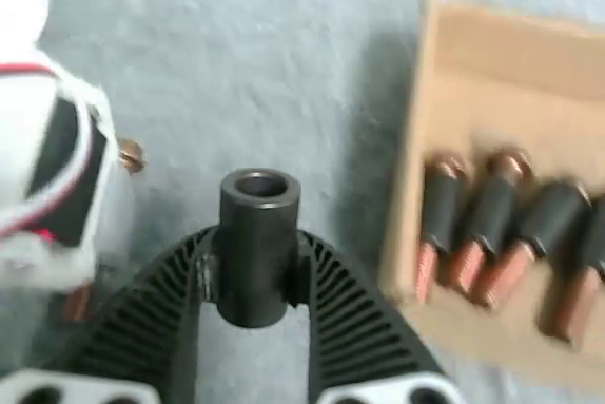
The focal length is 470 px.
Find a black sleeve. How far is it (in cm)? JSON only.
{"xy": [258, 239], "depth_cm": 10.6}
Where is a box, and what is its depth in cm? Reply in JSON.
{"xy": [479, 56], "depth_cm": 24.7}
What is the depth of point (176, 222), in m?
0.199
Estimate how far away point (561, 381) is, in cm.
16.6
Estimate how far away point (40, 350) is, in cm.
16.8
